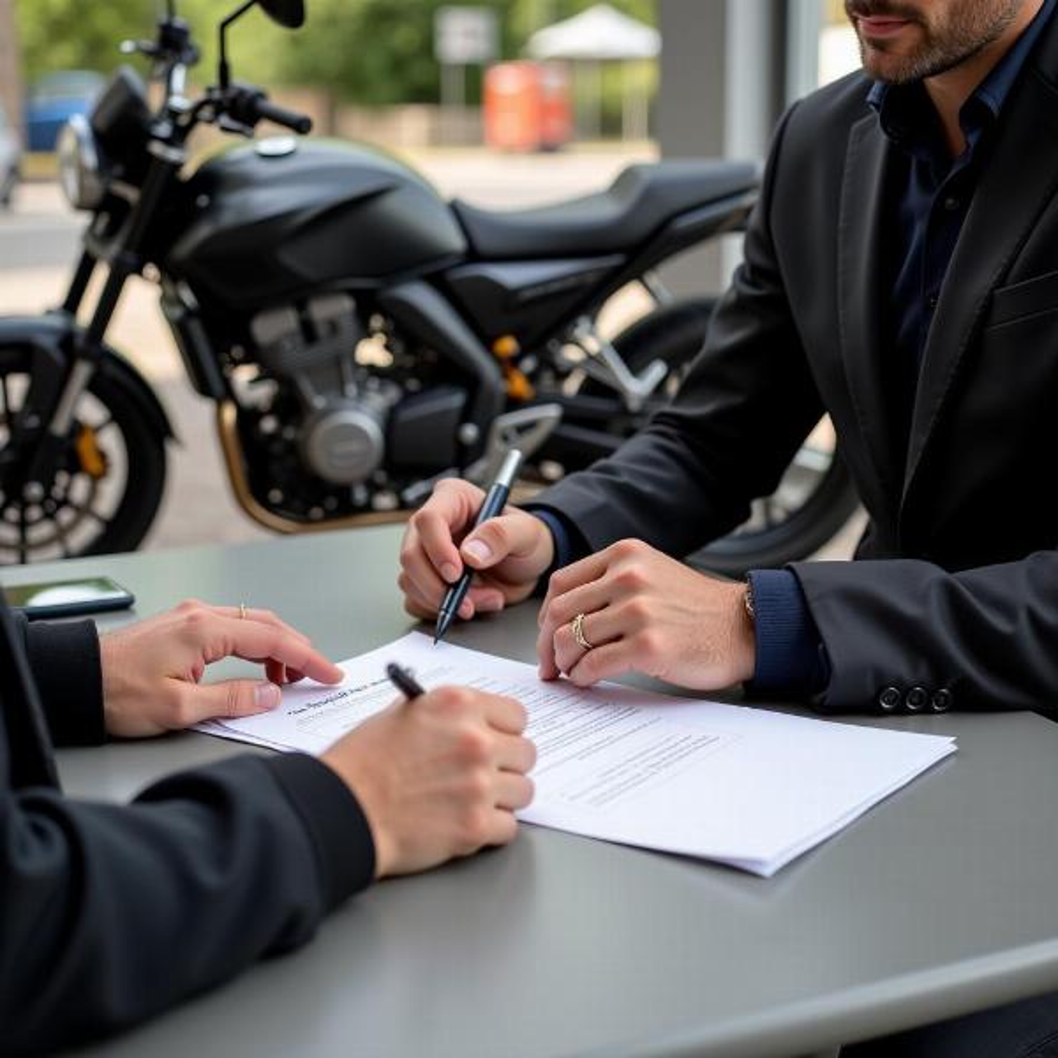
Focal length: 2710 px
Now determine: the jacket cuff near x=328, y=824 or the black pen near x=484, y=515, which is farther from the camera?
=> black pen
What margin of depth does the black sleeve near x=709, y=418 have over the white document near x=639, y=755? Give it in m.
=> 0.43
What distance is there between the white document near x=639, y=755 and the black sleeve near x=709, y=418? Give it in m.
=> 0.46
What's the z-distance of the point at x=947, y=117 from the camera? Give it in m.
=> 1.54
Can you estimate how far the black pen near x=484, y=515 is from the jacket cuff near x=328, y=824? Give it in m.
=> 0.39
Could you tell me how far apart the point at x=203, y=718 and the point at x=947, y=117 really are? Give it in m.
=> 0.57
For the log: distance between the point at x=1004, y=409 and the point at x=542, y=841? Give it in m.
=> 0.45
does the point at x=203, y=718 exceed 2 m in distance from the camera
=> Nope
